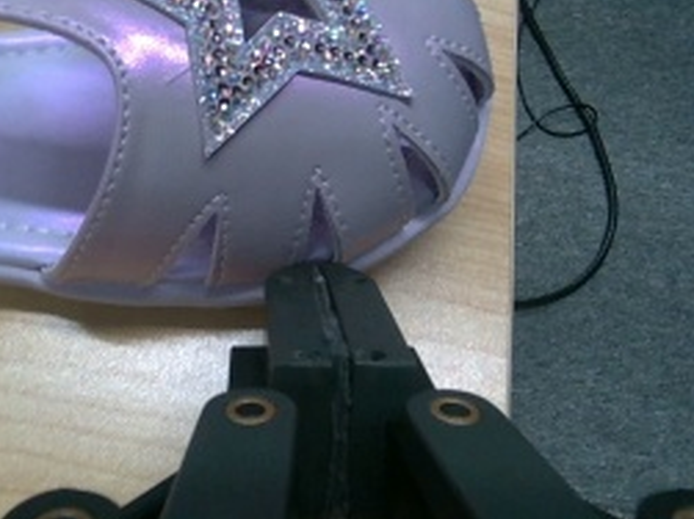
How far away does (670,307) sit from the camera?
863 mm

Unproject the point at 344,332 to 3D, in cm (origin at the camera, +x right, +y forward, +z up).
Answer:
(-0.1, 8.3, -1.0)

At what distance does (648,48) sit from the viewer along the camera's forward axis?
104.3 cm

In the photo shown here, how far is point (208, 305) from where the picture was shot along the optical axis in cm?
10.8

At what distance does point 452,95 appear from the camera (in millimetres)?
110

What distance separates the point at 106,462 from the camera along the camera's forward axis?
0.101 m

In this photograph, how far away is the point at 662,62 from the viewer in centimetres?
103.6

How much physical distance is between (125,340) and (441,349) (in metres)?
0.062

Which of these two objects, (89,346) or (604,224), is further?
(604,224)

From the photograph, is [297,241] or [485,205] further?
[485,205]

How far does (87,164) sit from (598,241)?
867 millimetres

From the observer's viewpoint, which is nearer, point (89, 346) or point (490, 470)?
point (490, 470)

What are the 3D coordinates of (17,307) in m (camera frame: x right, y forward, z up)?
(-0.064, 0.109, -0.009)

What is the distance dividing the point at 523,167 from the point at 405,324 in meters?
0.841

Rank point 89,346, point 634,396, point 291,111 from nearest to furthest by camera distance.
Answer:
point 291,111 < point 89,346 < point 634,396

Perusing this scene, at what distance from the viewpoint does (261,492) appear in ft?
0.186

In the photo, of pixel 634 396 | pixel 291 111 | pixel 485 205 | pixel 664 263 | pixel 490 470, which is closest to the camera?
pixel 490 470

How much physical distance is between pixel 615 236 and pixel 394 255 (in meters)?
0.845

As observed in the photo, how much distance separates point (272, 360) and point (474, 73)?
0.185 ft

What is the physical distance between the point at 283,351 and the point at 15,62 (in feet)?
0.284

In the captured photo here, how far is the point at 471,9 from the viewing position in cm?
10.3

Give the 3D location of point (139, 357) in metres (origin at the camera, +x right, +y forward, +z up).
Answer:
(-0.040, 0.110, -0.019)

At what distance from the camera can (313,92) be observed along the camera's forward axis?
8.4 cm
